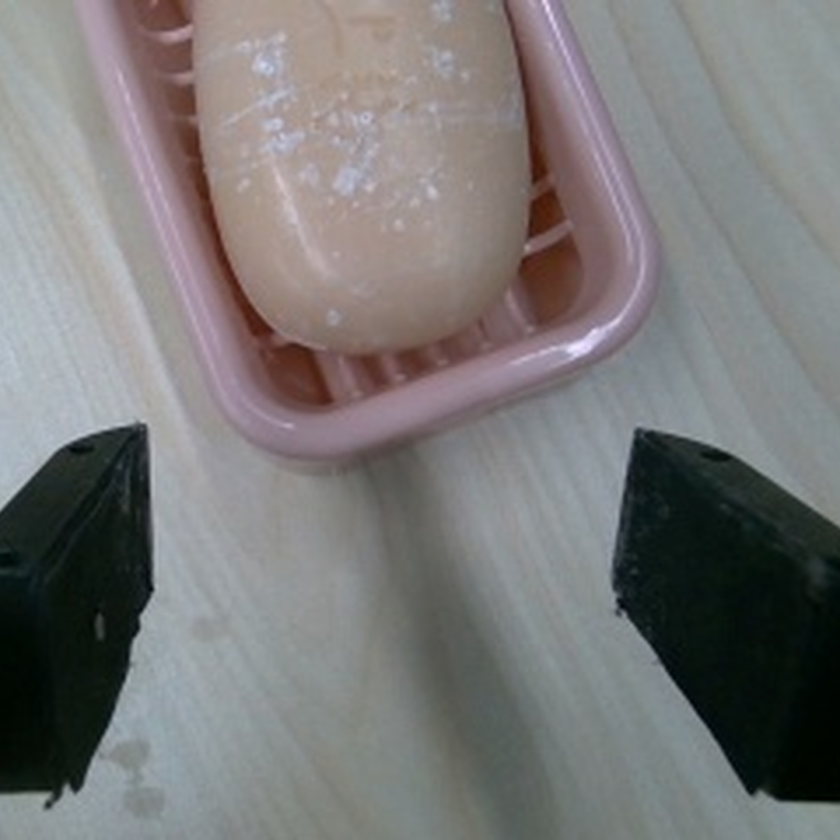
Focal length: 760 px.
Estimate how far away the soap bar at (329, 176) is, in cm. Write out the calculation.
Actual span: about 5.6 cm
Edges: (208, 176), (530, 176)
Span in the image = 530 - 208 = 322 px
Distance from the camera = focal length * actual span / span in the image = 760 * 5.6 / 322 = 13.2 cm
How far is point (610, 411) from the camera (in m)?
0.164
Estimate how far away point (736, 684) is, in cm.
7.3
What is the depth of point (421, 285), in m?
0.128
